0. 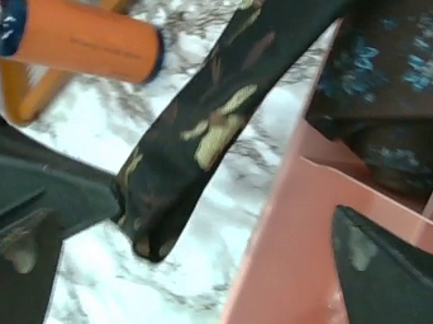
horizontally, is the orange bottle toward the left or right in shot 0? Left.
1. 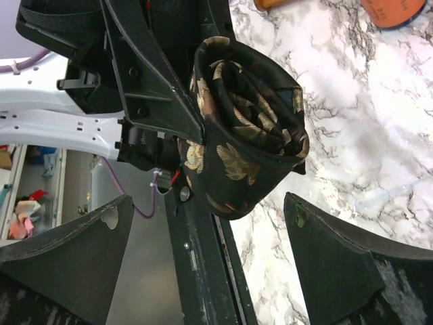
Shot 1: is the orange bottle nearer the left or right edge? Right.
